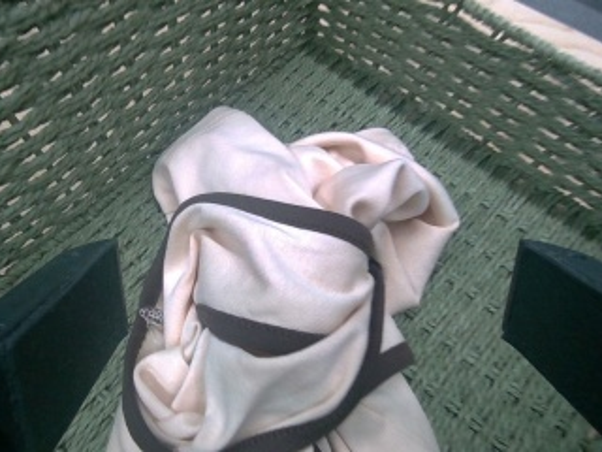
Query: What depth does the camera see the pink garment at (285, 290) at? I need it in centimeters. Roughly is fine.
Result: Its depth is about 13 cm.
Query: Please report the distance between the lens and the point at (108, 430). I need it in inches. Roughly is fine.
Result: Somewhere near 7 in.
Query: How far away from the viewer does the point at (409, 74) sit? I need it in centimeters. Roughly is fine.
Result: The depth is 25 cm.
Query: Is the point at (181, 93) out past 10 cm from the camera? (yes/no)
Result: Yes
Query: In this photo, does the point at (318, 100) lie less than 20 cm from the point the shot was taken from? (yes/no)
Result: No
